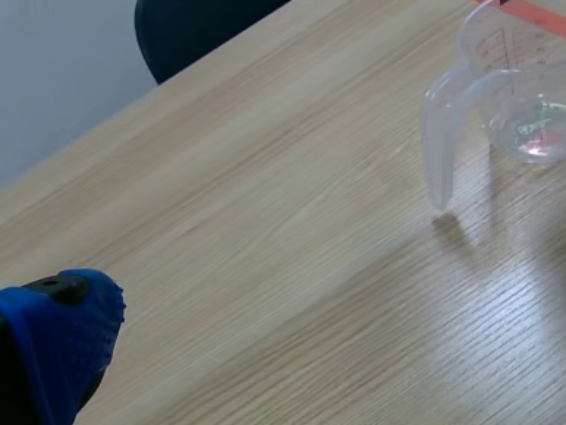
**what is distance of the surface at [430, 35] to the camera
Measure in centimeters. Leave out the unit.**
53.0

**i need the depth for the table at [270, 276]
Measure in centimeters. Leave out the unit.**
40.5

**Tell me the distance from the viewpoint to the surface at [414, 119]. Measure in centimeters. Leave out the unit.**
46.1

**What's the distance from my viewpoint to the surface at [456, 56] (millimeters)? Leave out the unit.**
495

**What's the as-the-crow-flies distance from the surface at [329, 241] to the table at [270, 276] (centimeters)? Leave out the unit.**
4.8

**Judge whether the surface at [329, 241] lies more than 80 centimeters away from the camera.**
No

